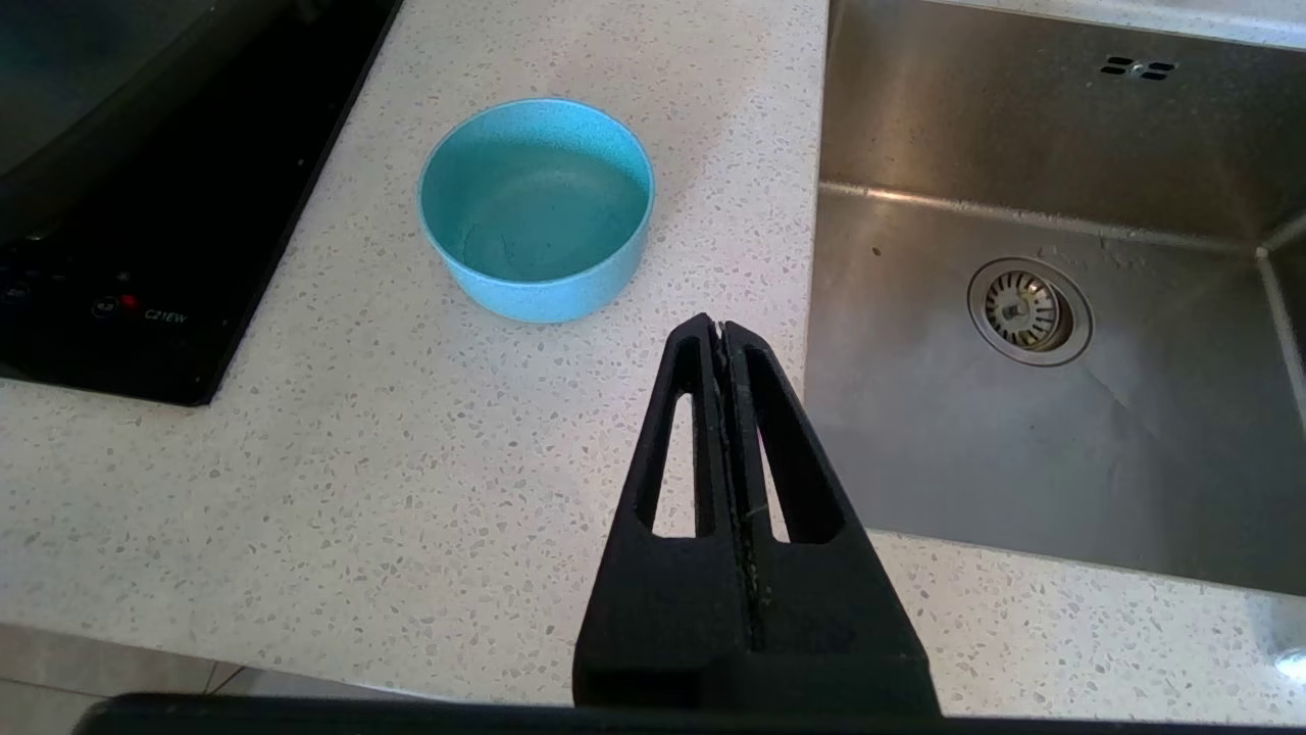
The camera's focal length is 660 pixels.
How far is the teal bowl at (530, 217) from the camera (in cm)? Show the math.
Physical size ≈ 11.1 cm
Edge pixels: (511, 318), (554, 98)
Size in pixels = √((554 - 511)² + (318 - 98)²) = 224 px
Depth = focal length × physical size / size in pixels = 660 × 11.1 / 224 = 32.7 cm
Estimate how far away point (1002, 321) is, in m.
0.474
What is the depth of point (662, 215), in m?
0.353
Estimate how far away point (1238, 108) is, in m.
0.424
